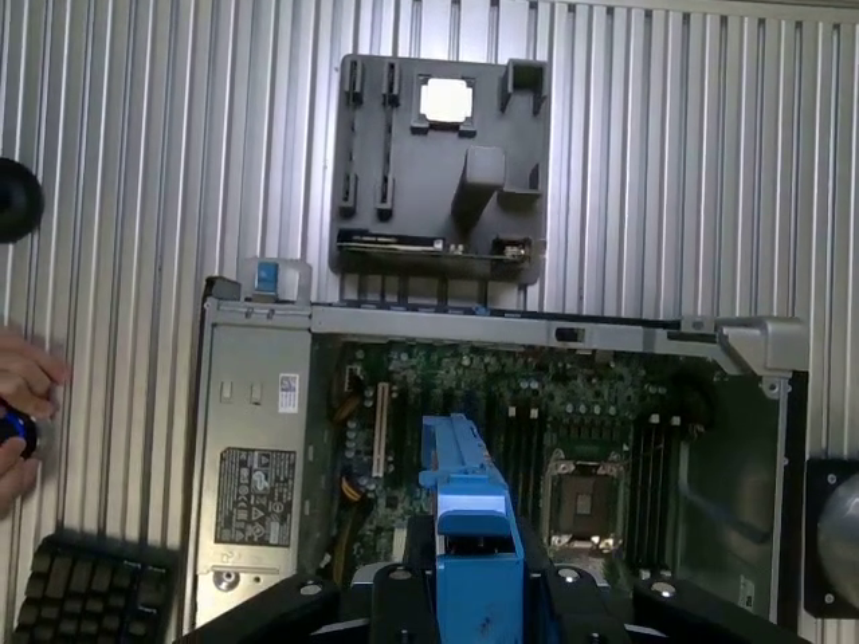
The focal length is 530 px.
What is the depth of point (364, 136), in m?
0.513
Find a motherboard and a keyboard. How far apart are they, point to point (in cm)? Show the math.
Motherboard: at (537, 417), depth ~ 50.1 cm
Keyboard: at (87, 591), depth ~ 47.3 cm
Gap in the image plane ~ 43.9 cm
Depth gap = 50.1 - 47.3 = 2.8 cm
Straight-line distance = sqrt(gap in the image plane**2 + depth gap**2) = sqrt(43.9**2 + 2.8**2) = 44.0 cm
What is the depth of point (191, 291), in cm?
51.2
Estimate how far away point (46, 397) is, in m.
0.503
